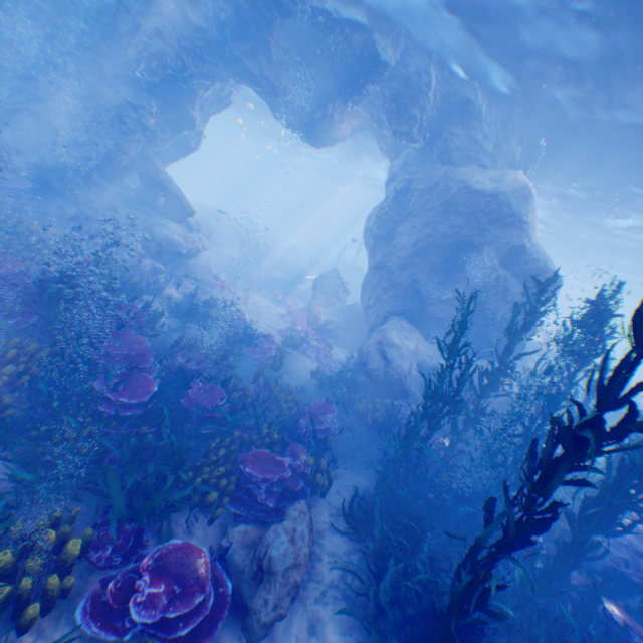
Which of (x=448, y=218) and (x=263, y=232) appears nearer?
(x=448, y=218)

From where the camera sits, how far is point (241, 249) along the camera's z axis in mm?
28328

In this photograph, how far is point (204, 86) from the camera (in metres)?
14.5

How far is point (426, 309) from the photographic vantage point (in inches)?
547

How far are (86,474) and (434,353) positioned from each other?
12.0 metres

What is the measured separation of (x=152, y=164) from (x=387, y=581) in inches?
685

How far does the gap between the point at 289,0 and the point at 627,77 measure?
10.3 meters

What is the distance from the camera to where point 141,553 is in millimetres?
5062

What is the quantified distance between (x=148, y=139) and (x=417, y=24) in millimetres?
11521

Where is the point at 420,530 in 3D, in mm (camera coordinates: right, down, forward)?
(2107, 4459, 6844)

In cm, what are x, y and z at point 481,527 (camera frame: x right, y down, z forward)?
(362, 467, 727)

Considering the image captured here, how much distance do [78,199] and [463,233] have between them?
53.0ft

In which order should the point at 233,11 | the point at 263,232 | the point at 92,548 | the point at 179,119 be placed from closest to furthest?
the point at 92,548, the point at 233,11, the point at 179,119, the point at 263,232

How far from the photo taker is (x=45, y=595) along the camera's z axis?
3.91 metres

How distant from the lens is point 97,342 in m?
6.86

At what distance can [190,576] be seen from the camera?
4.57 meters

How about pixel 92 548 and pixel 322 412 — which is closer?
pixel 92 548

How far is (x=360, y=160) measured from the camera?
31.2m

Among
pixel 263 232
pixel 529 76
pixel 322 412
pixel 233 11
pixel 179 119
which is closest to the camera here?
pixel 322 412

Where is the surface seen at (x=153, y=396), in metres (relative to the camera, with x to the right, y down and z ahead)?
(-3.56, 1.58, 6.80)

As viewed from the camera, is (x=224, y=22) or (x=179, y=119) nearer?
(x=224, y=22)

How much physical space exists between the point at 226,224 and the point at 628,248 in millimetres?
32099

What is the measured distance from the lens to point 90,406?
6.55 meters
